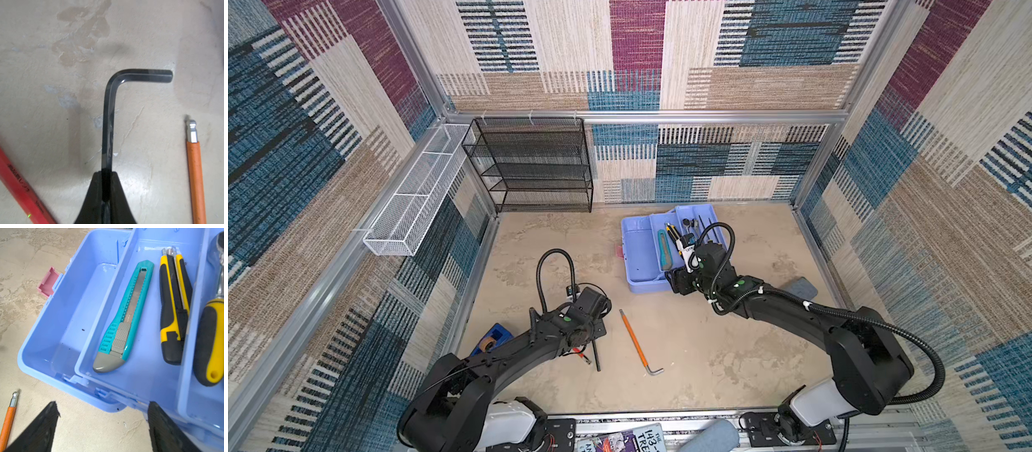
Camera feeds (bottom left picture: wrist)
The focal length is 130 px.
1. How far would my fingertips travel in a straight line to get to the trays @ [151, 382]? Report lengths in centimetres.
6.3 cm.
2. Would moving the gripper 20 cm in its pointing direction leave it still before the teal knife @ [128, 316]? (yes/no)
No.
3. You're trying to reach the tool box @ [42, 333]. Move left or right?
Left.
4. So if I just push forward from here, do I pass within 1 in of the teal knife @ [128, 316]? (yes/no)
No.
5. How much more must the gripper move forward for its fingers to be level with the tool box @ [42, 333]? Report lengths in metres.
0.121 m.
